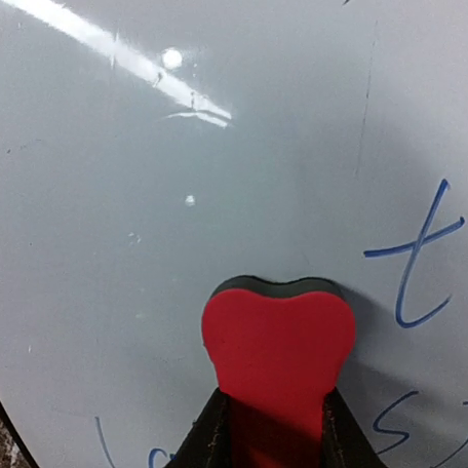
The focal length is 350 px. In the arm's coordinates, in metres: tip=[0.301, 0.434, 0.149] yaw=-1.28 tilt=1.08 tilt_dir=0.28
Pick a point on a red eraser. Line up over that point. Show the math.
Red eraser: pixel (278, 346)
Spot straight below the gripper: (275, 400)
Error right in the picture ≈ 0.001 m
Error up in the picture ≈ 0.011 m
Picture right, in the arm's axes = (cos(yaw), sin(yaw)) = (cos(-1.28), sin(-1.28)) = (0.287, -0.958)
Picture up, in the arm's axes = (-sin(yaw), cos(yaw)) = (0.958, 0.287)
Move = error right * picture right + error up * picture up = 0.001 * (0.287, -0.958) + 0.011 * (0.958, 0.287) = (0.011, 0.002) m
Target = tip + move = (0.301, 0.434) + (0.011, 0.002) = (0.312, 0.436) m
Distance to move = sqrt(0.011^2 + 0.002^2) = 0.011 m
Lined up to begin with (within 0.02 m)? 0.011 < 0.02, so yes
